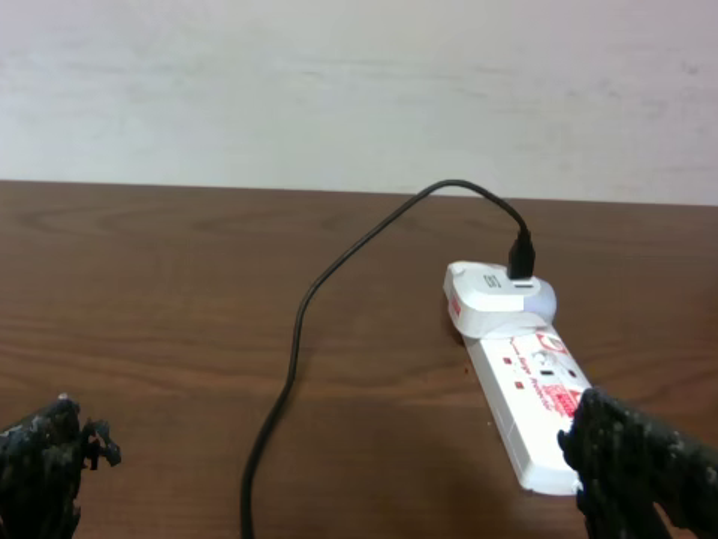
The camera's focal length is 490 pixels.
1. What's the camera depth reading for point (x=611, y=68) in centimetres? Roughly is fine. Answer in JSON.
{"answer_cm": 57}
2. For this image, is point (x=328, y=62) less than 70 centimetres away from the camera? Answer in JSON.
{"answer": true}
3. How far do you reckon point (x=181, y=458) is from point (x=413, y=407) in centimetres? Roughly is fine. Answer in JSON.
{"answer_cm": 15}
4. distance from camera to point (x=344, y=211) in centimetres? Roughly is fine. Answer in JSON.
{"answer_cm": 57}
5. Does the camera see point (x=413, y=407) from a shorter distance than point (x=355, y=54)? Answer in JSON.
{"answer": true}
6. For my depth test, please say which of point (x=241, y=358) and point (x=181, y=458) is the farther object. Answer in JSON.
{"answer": "point (x=241, y=358)"}
